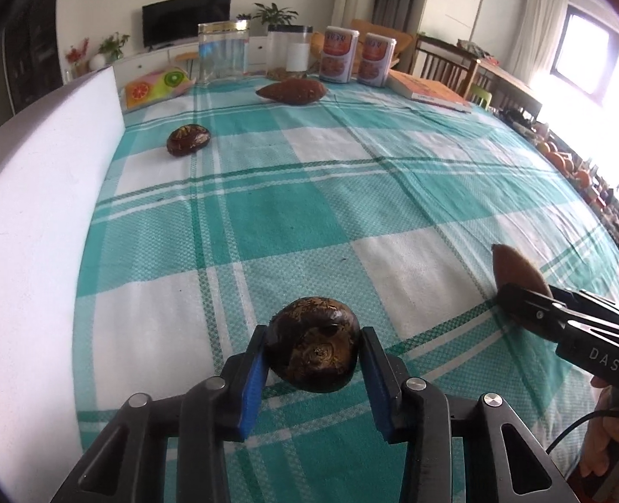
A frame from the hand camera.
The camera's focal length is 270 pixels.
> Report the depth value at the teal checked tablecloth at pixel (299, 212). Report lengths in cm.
Roughly 19.3 centimetres.
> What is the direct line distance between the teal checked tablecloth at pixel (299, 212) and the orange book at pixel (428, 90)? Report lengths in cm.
It's about 51.2 centimetres.
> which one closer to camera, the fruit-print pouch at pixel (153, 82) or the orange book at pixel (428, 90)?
The fruit-print pouch, I think.
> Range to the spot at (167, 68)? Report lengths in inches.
Roughly 13.3 inches from the viewpoint.
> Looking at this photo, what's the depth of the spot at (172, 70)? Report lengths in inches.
Maybe 13.0 inches.
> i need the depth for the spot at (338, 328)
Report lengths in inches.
Roughly 4.0 inches from the viewpoint.
